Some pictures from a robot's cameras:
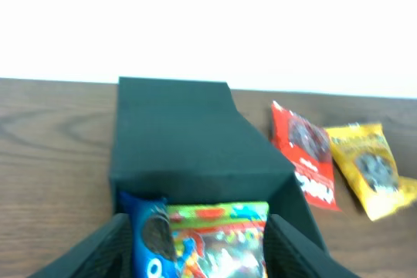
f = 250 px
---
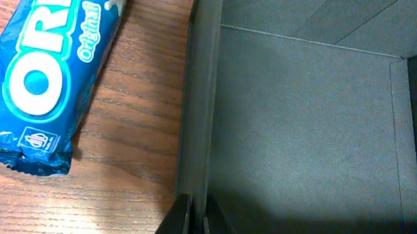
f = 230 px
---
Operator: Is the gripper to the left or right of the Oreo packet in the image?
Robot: right
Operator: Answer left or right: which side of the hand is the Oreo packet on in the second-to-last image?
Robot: right
